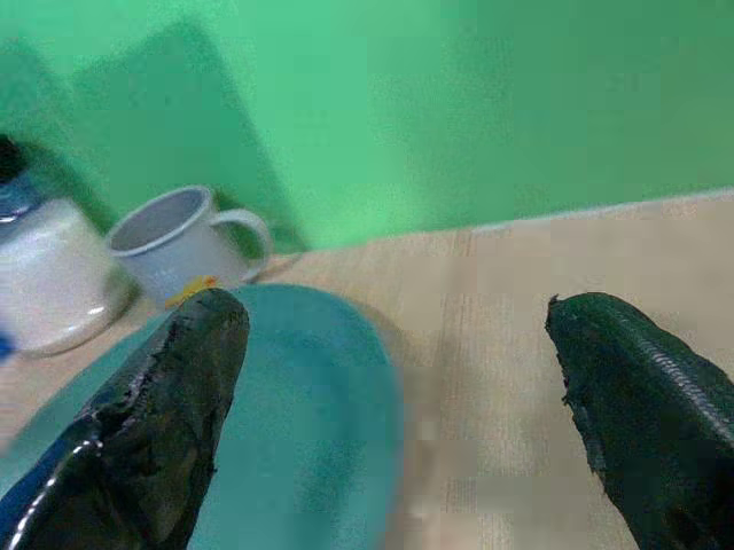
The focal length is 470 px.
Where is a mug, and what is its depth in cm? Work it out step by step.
Location: (172, 241)
Opposite edges: (122, 264), (259, 219)
Apparent size = √((259 - 122)² + (264 - 219)²) = 144 px
Actual size ≈ 10.1 cm
Depth = focal length · actual size / apparent size = 470 · 10.1 / 144 = 33.0 cm
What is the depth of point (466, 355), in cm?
25.8
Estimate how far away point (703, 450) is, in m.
0.059
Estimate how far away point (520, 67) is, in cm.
26.9
